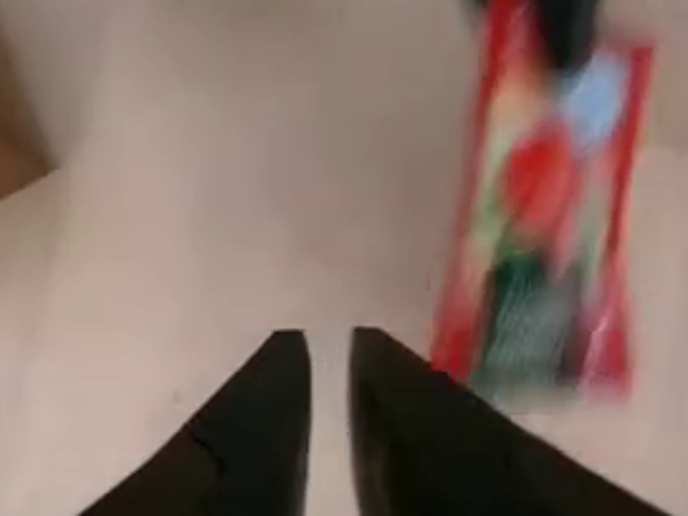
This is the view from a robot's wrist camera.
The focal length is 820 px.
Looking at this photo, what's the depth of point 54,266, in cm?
18.8 cm.

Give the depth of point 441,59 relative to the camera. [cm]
19.5 cm.

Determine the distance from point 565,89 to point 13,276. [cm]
12.8 cm.

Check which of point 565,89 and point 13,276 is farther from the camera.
Point 13,276.

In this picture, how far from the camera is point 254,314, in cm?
18.3 cm.

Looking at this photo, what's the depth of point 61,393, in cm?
18.1 cm.

